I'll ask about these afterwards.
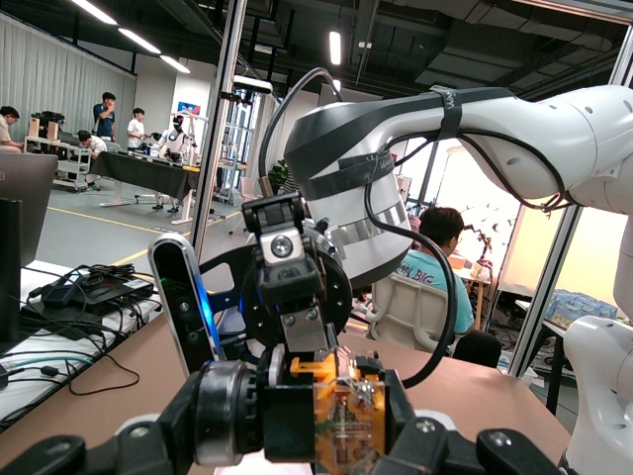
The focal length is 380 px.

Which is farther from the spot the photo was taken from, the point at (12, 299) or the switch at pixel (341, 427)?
point at (12, 299)

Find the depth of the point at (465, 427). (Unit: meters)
0.984

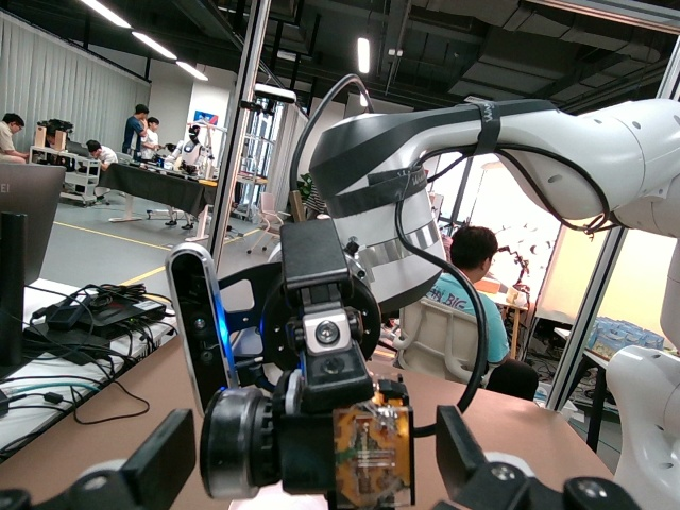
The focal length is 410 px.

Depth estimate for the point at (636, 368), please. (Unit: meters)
0.722

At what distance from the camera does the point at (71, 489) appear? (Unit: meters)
0.103

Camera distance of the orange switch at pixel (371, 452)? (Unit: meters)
0.157

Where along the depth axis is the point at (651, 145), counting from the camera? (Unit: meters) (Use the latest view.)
0.402

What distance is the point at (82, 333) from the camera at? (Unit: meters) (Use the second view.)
1.091

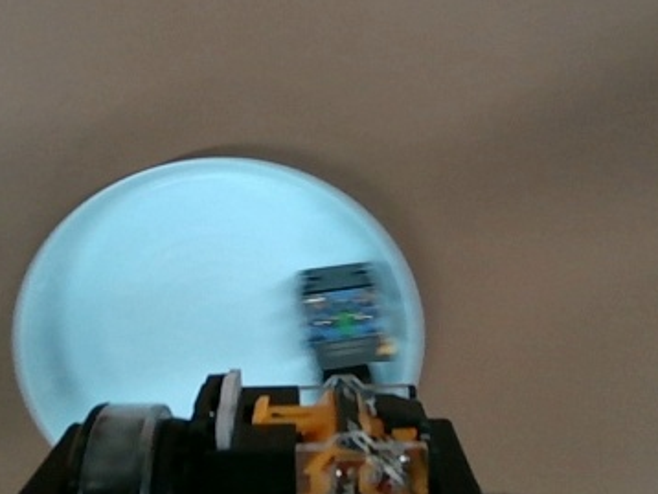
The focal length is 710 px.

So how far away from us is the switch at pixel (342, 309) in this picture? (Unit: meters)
0.322

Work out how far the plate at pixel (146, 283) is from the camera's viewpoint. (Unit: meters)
0.332

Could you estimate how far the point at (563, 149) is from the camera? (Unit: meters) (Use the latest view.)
0.336

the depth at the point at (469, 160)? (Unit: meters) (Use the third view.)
0.333

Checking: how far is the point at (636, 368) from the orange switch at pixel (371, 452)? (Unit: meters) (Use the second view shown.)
0.770

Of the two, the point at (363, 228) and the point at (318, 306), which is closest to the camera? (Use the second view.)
point at (318, 306)

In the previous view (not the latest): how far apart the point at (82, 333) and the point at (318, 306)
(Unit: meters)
1.142

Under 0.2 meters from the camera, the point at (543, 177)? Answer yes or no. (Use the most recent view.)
no

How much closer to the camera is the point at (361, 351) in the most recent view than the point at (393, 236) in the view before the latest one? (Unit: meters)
0.054

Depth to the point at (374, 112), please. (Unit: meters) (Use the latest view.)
0.320

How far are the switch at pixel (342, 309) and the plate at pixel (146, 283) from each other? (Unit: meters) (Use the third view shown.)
0.092

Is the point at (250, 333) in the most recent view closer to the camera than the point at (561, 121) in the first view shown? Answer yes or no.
yes

